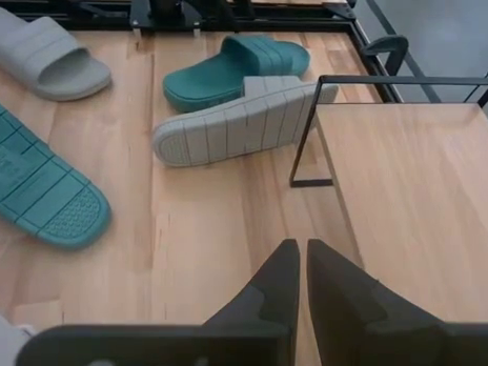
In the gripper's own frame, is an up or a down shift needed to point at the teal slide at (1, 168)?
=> down
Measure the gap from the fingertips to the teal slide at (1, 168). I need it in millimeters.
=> 408
